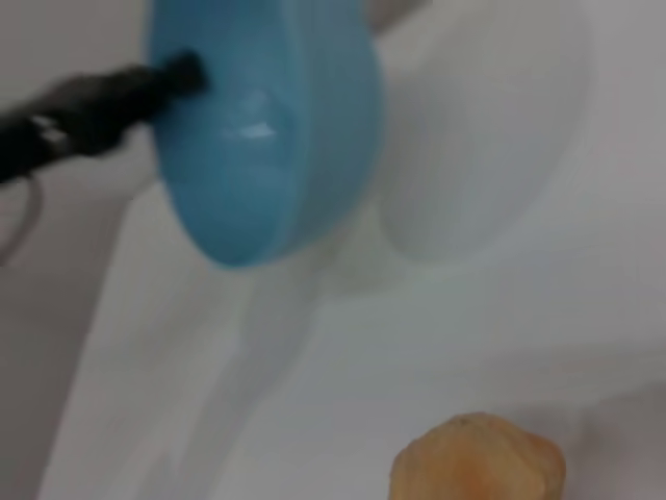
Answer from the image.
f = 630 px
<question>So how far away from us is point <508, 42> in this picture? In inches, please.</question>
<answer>16.7 inches</answer>
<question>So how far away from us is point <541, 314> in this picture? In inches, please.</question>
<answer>13.6 inches</answer>
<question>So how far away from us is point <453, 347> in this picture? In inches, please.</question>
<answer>15.1 inches</answer>
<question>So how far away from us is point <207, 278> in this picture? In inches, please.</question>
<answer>25.9 inches</answer>
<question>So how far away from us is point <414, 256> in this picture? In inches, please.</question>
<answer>17.0 inches</answer>
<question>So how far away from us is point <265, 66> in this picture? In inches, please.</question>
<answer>17.7 inches</answer>
